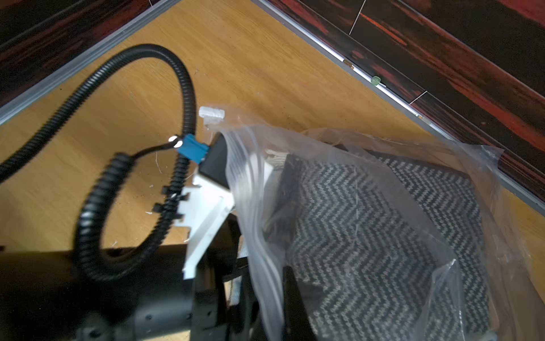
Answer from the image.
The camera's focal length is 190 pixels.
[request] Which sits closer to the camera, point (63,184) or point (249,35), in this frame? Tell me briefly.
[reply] Looks like point (63,184).
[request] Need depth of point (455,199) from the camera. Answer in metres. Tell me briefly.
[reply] Approximately 0.296 m.
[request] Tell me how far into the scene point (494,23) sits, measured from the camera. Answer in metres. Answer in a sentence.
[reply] Its depth is about 0.307 m.
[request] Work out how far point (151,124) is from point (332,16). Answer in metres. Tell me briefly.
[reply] roughly 0.474 m
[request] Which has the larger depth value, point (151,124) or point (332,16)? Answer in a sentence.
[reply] Point (332,16) lies farther out.
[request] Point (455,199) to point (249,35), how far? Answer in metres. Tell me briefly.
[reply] Best guess: 0.530 m.
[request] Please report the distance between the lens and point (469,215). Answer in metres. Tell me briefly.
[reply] Approximately 0.279 m.
